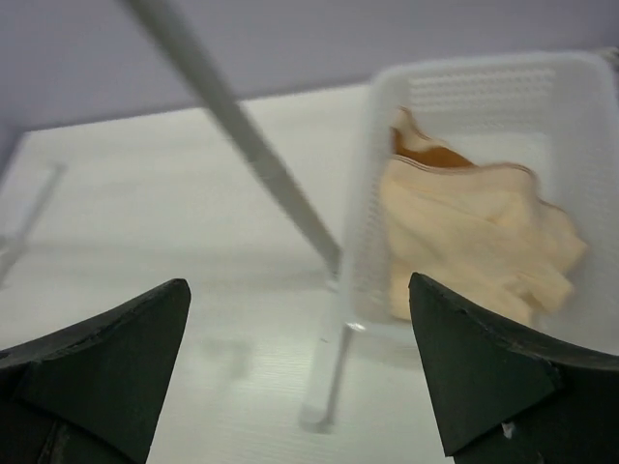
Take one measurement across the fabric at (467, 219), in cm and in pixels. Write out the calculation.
Physical size ≈ 18.6 cm
Opposite edges: (385, 216), (571, 224)
Size in pixels = √((571 - 385)² + (224 - 216)²) = 186 px
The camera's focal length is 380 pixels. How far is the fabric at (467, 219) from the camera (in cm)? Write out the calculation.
Distance from the camera = focal length · physical size / size in pixels = 380 · 18.6 / 186 = 38.0 cm
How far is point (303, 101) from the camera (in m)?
0.644
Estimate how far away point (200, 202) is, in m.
0.617
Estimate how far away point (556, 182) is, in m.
0.458
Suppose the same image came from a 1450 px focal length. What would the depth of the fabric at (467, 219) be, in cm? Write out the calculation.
Distance from the camera = focal length · physical size / size in pixels = 1450 · 18.6 / 186 = 145.0 cm
